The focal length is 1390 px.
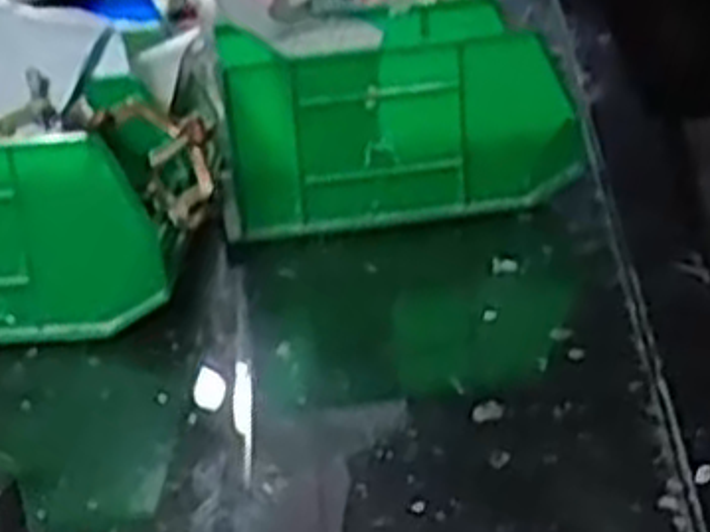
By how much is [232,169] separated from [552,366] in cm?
22.1

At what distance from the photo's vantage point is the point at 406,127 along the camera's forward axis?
25.24 inches

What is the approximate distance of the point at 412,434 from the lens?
471 mm

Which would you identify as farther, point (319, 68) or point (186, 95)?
point (186, 95)

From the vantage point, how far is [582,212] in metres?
0.645

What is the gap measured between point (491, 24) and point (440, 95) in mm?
84

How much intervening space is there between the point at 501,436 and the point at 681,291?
0.470ft

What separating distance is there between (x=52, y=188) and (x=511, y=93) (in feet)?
0.814

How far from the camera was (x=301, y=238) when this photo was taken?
0.642 metres

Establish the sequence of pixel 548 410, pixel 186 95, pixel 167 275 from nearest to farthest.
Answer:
pixel 548 410 → pixel 167 275 → pixel 186 95

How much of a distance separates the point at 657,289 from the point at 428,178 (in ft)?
0.421

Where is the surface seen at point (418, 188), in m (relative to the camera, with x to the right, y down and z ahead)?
(0.029, -0.036, 0.654)

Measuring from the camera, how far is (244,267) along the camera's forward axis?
64.7 centimetres

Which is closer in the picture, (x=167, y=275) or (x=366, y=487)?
(x=366, y=487)

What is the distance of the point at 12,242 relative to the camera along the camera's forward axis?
0.545 m

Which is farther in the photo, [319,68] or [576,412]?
[319,68]

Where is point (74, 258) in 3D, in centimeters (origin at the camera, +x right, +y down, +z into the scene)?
(-11.1, -0.3, 54.6)

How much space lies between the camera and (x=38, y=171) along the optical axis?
0.533 m

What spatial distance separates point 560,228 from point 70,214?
224mm

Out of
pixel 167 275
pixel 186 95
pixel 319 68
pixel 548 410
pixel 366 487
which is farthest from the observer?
pixel 186 95

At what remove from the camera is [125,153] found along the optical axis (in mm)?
594

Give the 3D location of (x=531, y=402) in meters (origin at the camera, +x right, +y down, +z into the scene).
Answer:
(0.060, 0.047, 0.485)

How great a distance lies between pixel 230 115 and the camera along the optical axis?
2.130 feet
